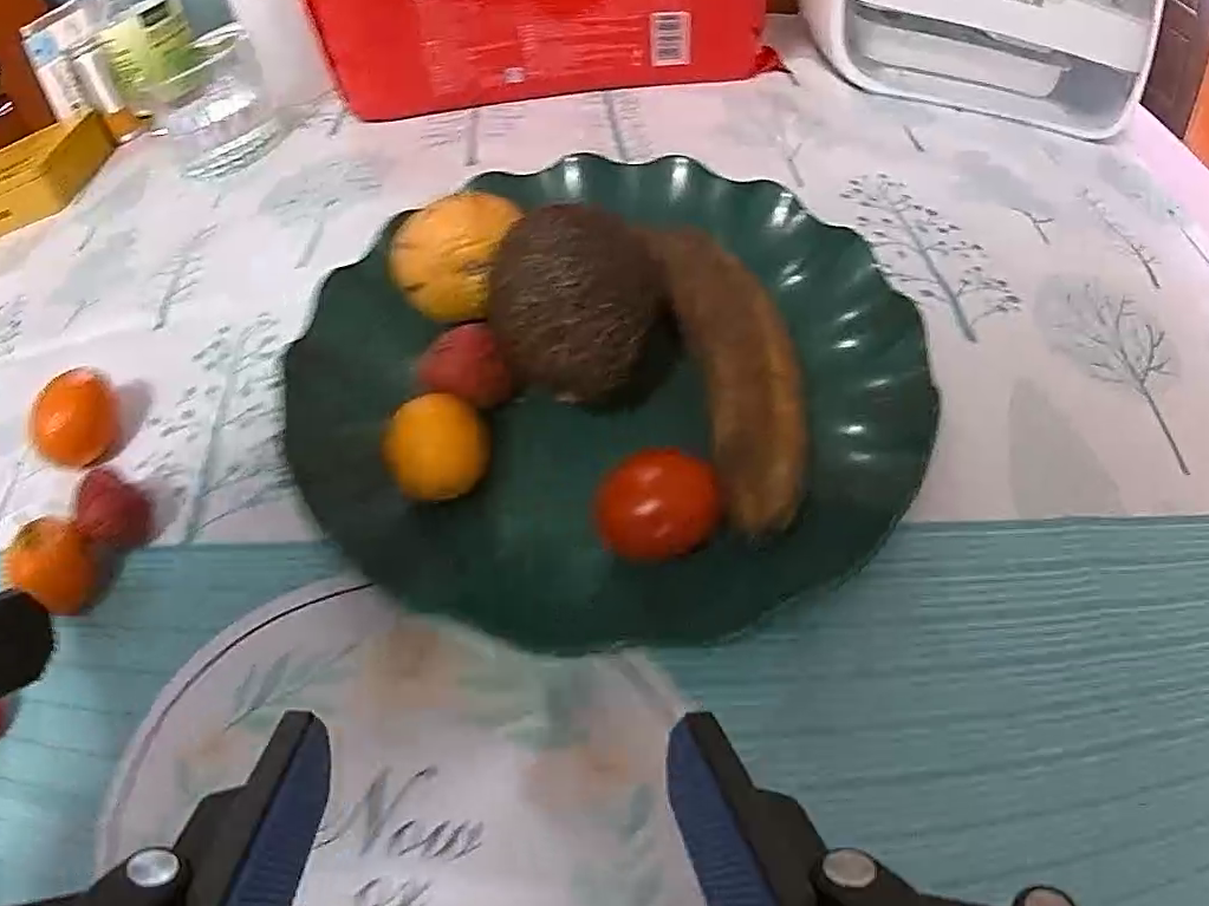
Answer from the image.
**Question:** Which way, left or right, should the small red apple be dragged across the image to reach the tomato seen at [658, 502]?
**Answer:** right

**Question:** In relation to the brown banana, is the yellow citrus right or left in the image?
**Answer:** left

**Question:** Someone wants to drag the tomato seen at [658, 502] to the green scalloped plate seen at [873, 388]. Do they drag it right or left in the picture?
**Answer:** right

**Question:** In the picture, would the rough brown fruit seen at [576, 305] be moved right or left to get to the green scalloped plate seen at [873, 388]?
**Answer:** right

**Question:** I need to know whether the small red apple is too wide for fingers that open to 2 centimetres. Is it?
**Answer:** Yep

